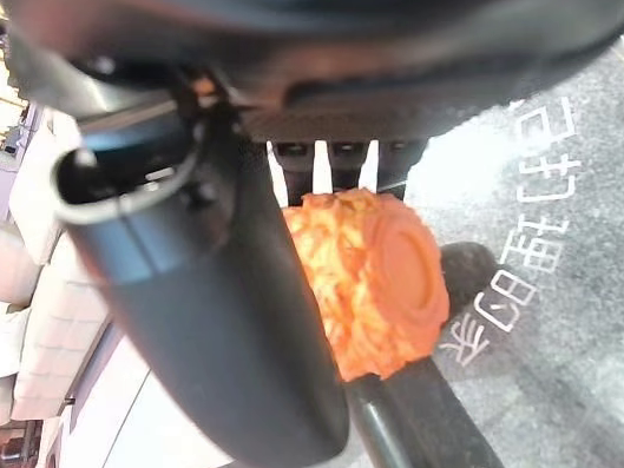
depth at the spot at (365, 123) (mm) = 70
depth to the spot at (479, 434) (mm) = 140
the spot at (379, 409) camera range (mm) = 134
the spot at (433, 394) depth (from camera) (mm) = 158
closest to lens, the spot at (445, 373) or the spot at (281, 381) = spot at (281, 381)
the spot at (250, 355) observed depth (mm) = 62
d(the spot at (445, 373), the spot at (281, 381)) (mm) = 115
